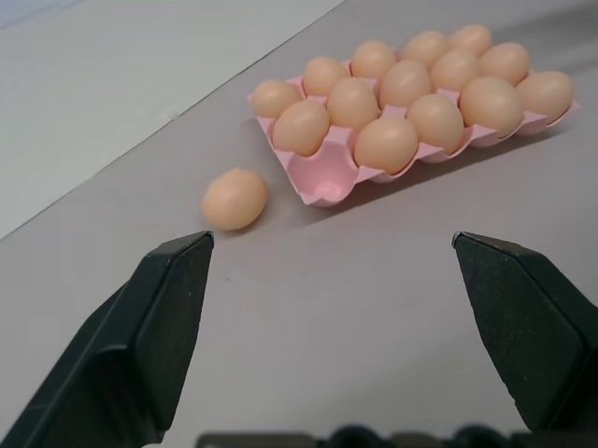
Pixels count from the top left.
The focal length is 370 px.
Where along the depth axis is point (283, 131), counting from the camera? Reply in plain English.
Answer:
Maybe 26.3 centimetres.
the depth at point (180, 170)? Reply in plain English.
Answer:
About 29.9 centimetres.
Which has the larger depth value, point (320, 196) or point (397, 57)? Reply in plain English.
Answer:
Point (397, 57), it's more distant.
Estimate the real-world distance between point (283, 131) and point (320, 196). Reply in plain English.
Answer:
Roughly 5.5 centimetres in a straight line.
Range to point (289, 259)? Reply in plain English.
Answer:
Roughly 23.8 centimetres.
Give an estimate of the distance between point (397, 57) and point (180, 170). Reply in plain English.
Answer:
It's about 21.4 centimetres.
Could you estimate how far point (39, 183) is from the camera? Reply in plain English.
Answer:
30.5 centimetres or so.
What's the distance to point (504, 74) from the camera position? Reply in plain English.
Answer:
Roughly 29.2 centimetres from the viewpoint.
